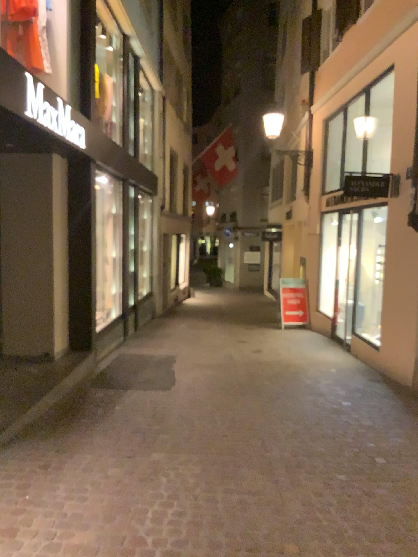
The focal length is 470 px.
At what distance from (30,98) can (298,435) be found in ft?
12.5

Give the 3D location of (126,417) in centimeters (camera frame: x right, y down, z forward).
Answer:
(-78, 139, 450)

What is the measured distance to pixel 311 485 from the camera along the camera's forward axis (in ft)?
10.8

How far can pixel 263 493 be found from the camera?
3158mm

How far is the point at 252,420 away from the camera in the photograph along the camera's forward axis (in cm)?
458

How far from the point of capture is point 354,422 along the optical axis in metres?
4.54

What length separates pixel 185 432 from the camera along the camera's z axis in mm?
4188

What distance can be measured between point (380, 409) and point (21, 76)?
15.2 feet

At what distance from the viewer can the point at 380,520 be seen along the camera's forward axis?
2879 mm

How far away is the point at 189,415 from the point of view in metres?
4.65

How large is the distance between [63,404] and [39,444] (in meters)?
0.96

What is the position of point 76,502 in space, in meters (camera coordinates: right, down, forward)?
(-0.82, 1.44, 2.93)

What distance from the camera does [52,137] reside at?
479 centimetres

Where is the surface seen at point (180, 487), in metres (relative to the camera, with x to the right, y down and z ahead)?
(-0.19, 1.46, 3.19)

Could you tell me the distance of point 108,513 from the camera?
9.30ft
